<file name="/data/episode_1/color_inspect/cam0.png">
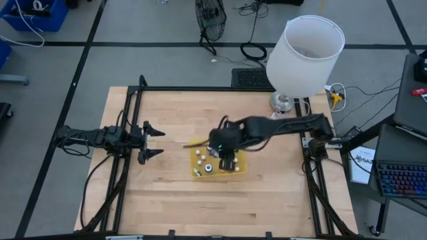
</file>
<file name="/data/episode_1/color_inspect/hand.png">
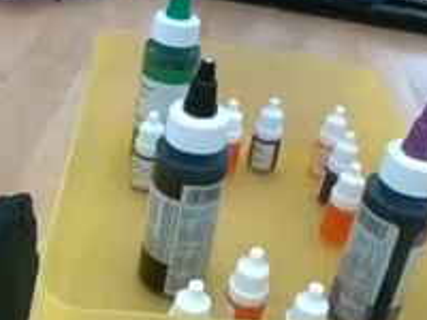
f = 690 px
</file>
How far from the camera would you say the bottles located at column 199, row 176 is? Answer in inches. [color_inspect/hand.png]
11.9 inches
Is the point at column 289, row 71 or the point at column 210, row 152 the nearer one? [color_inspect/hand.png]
The point at column 210, row 152
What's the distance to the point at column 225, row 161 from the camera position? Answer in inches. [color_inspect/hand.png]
12.2 inches
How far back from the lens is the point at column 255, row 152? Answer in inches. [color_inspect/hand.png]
17.6 inches
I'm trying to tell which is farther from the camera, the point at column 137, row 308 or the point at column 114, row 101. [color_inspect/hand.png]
The point at column 114, row 101
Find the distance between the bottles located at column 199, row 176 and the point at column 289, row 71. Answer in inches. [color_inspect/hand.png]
7.8 inches
